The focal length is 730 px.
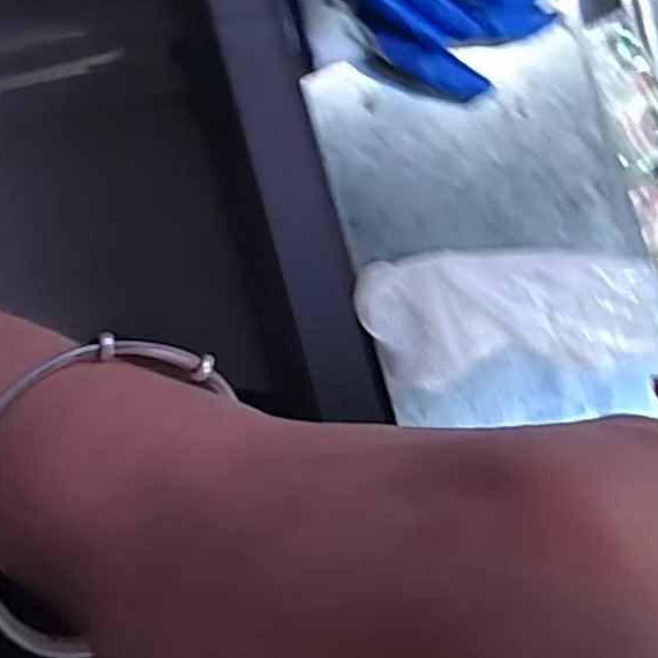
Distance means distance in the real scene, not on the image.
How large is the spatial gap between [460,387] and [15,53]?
3.927ft

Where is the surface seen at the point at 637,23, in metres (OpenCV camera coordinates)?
(0.351, -0.361, 0.876)

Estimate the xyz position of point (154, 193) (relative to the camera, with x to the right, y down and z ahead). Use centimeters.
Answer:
(-35.6, -27.6, 141.1)

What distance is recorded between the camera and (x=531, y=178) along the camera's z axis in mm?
604

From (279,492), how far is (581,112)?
1.848ft

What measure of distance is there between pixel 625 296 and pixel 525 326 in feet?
0.275

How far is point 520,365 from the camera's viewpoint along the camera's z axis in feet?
1.976

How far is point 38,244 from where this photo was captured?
4.588 ft

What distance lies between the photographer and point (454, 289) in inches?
22.66

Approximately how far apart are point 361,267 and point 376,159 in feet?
0.271

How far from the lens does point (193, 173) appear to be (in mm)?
1388

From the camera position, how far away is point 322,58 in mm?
530

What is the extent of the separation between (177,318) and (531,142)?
105.1cm

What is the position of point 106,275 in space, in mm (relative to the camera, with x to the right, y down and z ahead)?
(-467, -116, 1468)

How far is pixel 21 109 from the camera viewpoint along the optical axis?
4.082 feet

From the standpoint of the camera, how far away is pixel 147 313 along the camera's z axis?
151.4 centimetres

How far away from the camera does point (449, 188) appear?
578 millimetres
